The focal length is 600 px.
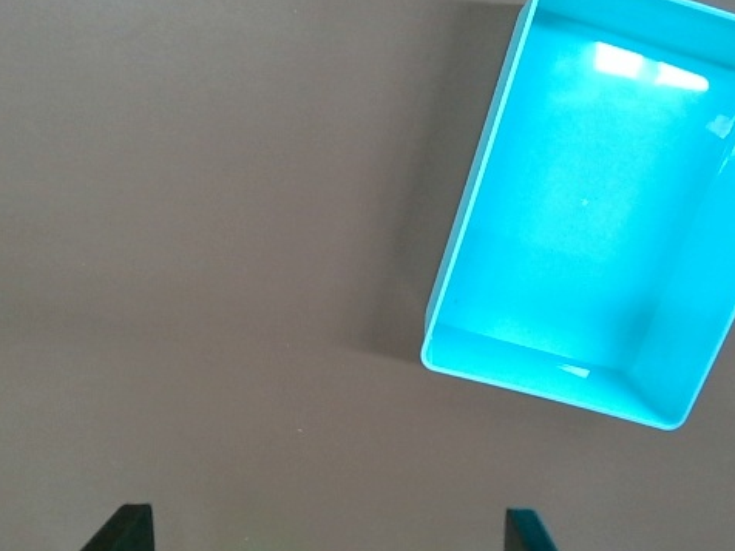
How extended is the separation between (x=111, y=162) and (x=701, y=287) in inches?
21.47

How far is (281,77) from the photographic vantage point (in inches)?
21.32

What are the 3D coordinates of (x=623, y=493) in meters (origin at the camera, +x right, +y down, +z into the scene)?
(0.280, 0.239, 0.638)

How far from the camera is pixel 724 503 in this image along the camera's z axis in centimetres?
63.9

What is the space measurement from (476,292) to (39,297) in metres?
0.435

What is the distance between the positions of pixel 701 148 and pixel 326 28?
0.356m

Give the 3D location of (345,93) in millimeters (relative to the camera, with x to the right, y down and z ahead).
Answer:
(-20, -163, 543)

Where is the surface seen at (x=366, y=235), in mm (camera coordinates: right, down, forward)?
(-1, -38, 575)

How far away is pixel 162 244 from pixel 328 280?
16.3 centimetres

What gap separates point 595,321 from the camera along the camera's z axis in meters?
0.589

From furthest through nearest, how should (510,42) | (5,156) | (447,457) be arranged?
1. (447,457)
2. (5,156)
3. (510,42)

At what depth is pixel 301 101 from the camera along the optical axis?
546 millimetres

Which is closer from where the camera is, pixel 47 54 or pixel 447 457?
pixel 47 54

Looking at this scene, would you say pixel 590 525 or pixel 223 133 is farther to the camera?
pixel 590 525

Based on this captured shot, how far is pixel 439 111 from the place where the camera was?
54.6 centimetres

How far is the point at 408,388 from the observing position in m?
0.613

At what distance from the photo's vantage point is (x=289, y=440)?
63.0cm

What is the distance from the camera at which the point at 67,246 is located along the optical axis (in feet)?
1.915

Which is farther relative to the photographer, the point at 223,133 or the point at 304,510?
the point at 304,510

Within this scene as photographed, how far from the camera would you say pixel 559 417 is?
61.7cm

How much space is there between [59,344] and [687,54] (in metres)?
0.655

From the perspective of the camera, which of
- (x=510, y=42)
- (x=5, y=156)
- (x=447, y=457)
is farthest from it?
(x=447, y=457)

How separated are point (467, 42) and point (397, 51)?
0.201ft
